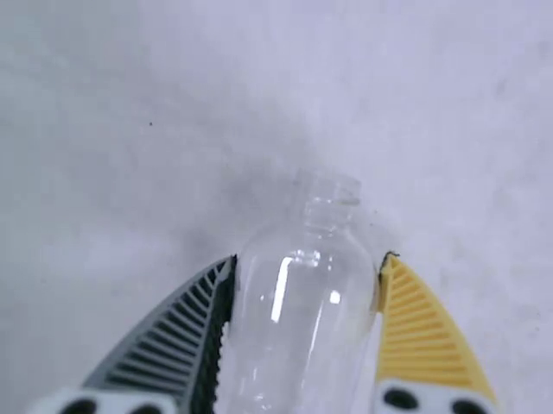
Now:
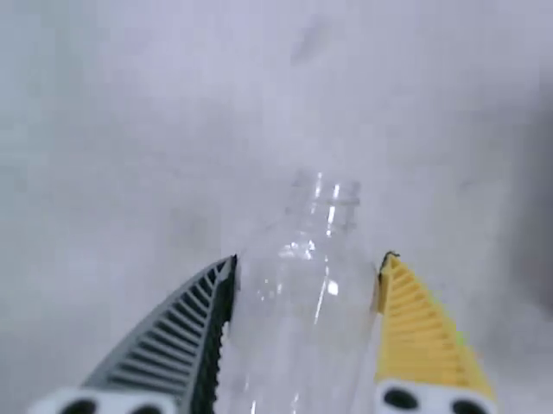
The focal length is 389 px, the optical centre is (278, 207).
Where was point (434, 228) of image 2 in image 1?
[534, 236]
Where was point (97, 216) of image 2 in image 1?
[115, 178]
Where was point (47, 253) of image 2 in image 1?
[50, 217]
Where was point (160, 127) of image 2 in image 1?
[203, 67]
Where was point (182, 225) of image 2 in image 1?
[223, 200]
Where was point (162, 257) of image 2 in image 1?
[195, 236]
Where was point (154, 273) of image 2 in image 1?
[184, 255]
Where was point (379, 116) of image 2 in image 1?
[499, 85]
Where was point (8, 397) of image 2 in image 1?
[5, 375]
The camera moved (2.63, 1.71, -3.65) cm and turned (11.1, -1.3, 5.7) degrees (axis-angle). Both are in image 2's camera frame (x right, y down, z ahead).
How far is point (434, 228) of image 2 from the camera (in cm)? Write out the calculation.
Match in image 1: (534, 236)
Lens distortion: small
Without the rotation = (534, 236) rotated by (-11.1, 1.3, -5.7) degrees = (560, 287)
Disparity in x = 560 − 434 = 126 px
Pixels from centre = 560 − 278 = 282 px
Depth = (focal length × move right − pixels from centre × move ahead) / disparity = (389 × 2.63 − 282 × (-3.65)) / 126 = (1023.07 − (-1029.3)) / 126 = 2052.37 / 126 = 16.3 cm
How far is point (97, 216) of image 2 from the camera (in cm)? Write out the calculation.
Match in image 1: (115, 178)
Lens distortion: small
Without the rotation = (115, 178) rotated by (-11.1, 1.3, -5.7) degrees = (126, 269)
Disparity in y = 269 − 216 = 53 px
Pixels from centre = 269 − 207 = 62 px
Depth = (focal length × move down − pixels from centre × move ahead) / disparity = (389 × 1.71 − 62 × (-3.65)) / 53 = (665.19 − (-226.3)) / 53 = 891.49 / 53 = 16.8 cm
